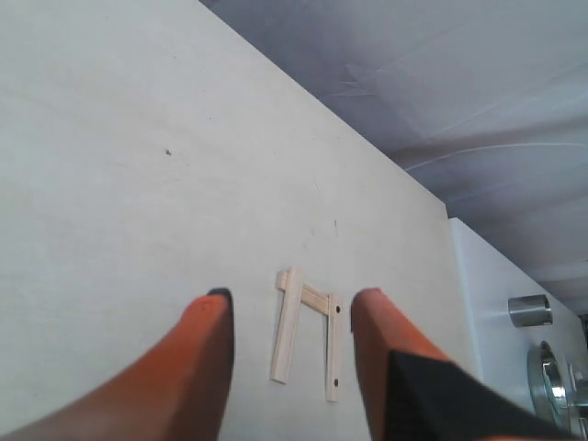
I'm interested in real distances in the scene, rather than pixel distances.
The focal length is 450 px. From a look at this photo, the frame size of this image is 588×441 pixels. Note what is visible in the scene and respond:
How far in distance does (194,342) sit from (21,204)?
0.820ft

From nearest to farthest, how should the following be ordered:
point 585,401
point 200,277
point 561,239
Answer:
point 200,277, point 561,239, point 585,401

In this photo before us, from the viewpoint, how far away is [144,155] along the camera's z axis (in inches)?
14.70

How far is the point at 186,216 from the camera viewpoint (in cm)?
39.0

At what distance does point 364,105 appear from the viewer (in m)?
0.83

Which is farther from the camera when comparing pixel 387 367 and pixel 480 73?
pixel 480 73

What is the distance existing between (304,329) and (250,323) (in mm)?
83

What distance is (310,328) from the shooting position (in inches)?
18.97

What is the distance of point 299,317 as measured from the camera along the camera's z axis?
47.2 centimetres

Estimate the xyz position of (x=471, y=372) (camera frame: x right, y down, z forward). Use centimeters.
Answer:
(32.5, 31.5, 82.8)

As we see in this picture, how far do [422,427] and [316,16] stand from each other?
0.67 m

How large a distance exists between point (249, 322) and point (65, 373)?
0.551ft

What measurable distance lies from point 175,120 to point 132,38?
79 millimetres

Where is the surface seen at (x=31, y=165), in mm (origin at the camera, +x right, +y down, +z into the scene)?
(-170, -22, 298)

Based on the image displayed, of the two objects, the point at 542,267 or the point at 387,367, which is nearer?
the point at 387,367

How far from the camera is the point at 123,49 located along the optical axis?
391 millimetres

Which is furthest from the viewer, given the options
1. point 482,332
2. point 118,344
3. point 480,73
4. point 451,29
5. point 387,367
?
point 482,332

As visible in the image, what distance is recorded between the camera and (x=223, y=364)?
0.345 ft

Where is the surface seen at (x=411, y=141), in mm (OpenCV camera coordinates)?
(244, -118, 931)

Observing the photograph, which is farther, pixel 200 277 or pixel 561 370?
pixel 561 370

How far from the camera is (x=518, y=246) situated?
1.40 meters

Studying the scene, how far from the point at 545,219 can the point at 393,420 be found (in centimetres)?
132.1

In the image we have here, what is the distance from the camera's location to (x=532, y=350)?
1.18m
